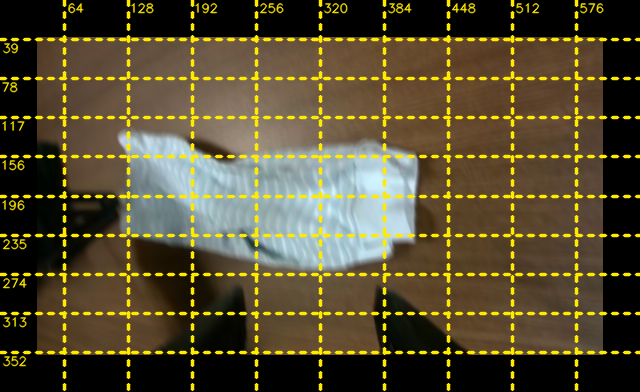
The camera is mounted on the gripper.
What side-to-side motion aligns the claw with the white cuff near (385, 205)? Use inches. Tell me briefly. It comes to 1.8 in to the right.
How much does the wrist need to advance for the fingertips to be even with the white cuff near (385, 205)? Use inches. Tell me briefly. 4.1 in forward.
